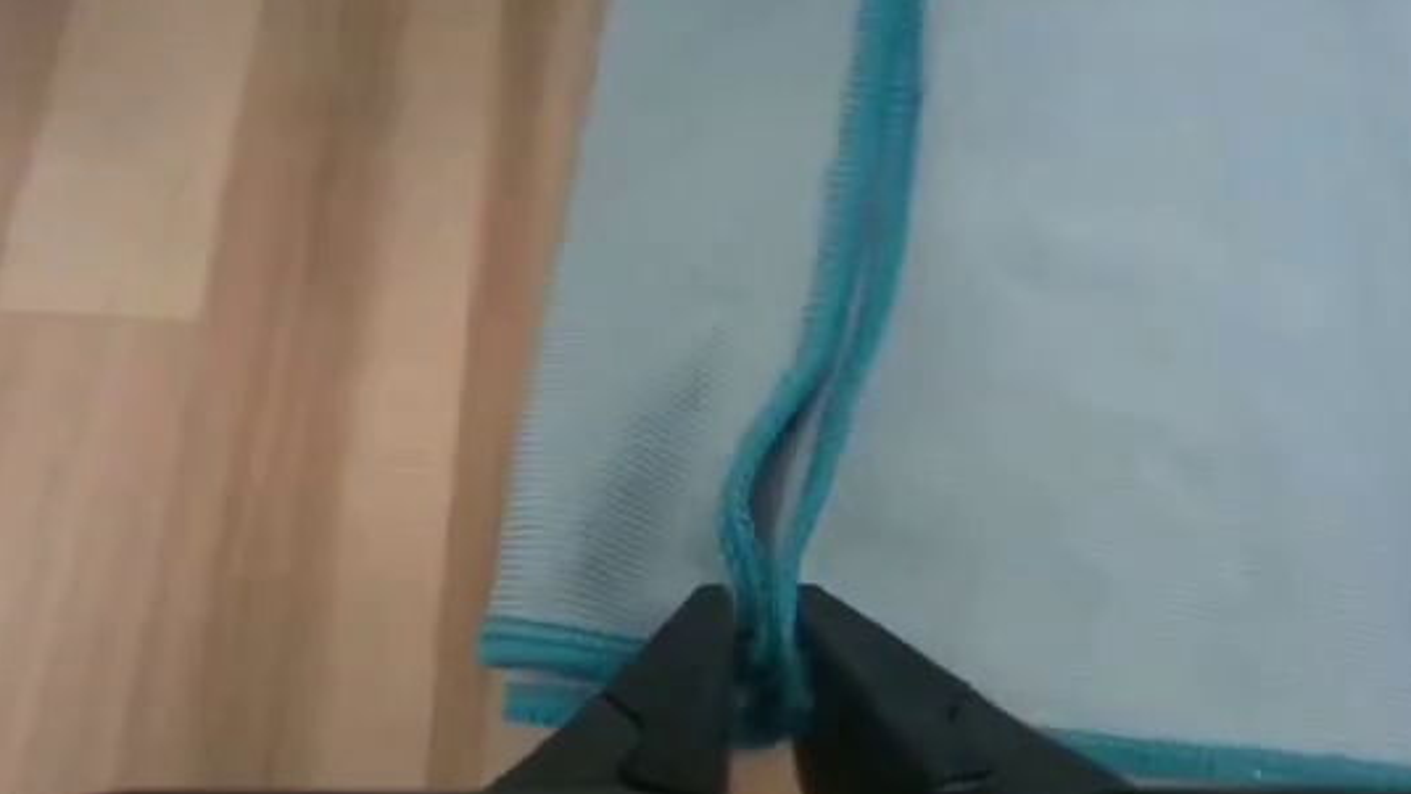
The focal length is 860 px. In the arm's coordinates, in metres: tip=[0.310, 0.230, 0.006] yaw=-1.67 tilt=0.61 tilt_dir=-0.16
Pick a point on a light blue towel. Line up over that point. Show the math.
Light blue towel: at (1172, 515)
Spot straight below the gripper: (737, 626)
Gap right in the image ≈ 0.072 m
Gap up in the image ≈ 0.018 m
Image right, in the arm's axes = (cos(yaw), sin(yaw)) = (cos(-1.67), sin(-1.67)) = (-0.099, -0.995)
Image up, in the arm's axes = (-sin(yaw), cos(yaw)) = (0.995, -0.099)
Move = gap right · image right + gap up · image up = 0.072 · (-0.099, -0.995) + 0.018 · (0.995, -0.099) = (0.011, -0.073) m
Target = tip + move = (0.310, 0.230) + (0.011, -0.073) = (0.321, 0.157) m
Length of the move = √(0.011² + (-0.073)²) = 0.074 m
Lined up already (within 0.02 m)? 0.074 ≥ 0.02, so no
